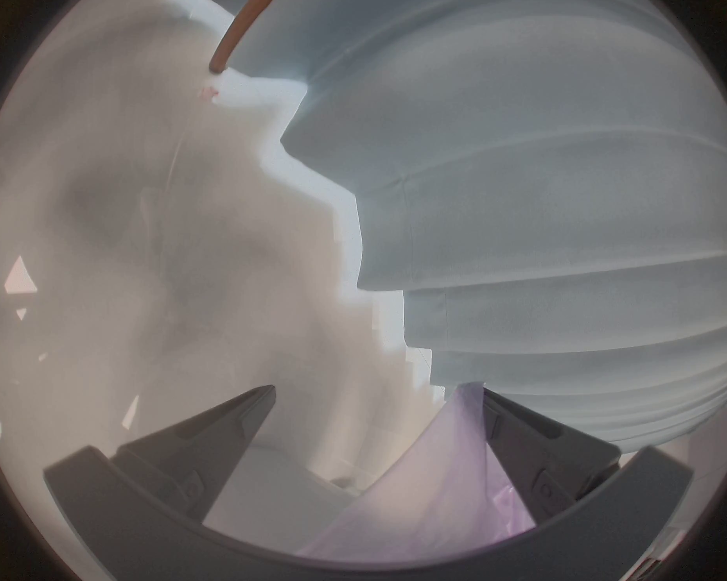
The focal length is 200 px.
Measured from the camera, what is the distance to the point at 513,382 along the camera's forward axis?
36.8 centimetres

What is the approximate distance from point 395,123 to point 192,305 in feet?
0.882

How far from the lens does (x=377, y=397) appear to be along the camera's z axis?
0.392 meters

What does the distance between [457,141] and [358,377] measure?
381mm

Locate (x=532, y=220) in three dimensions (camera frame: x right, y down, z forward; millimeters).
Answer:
(162, -67, 153)

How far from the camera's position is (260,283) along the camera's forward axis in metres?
0.216

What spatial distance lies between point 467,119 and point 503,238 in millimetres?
128

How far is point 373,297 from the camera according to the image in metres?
0.402

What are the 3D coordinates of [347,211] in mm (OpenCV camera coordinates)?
(-27, -130, 319)

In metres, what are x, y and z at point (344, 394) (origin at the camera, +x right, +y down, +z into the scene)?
(-0.031, 0.173, 0.315)

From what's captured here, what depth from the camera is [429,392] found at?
0.625 m

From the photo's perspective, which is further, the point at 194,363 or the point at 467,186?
the point at 467,186

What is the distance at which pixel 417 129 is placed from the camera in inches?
7.02

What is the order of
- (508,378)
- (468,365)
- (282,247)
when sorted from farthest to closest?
(468,365) > (508,378) > (282,247)

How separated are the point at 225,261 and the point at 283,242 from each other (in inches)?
3.17

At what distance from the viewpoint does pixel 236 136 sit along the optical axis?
7.27 inches

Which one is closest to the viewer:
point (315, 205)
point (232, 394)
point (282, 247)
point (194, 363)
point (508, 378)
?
point (194, 363)

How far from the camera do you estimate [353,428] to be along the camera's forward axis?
1.063ft

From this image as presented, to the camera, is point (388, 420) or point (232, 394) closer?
point (232, 394)

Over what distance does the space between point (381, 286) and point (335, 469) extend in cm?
31.8

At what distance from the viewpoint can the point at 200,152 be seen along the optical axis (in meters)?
0.153

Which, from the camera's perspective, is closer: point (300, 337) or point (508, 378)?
point (300, 337)

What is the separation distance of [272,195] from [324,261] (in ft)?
0.393
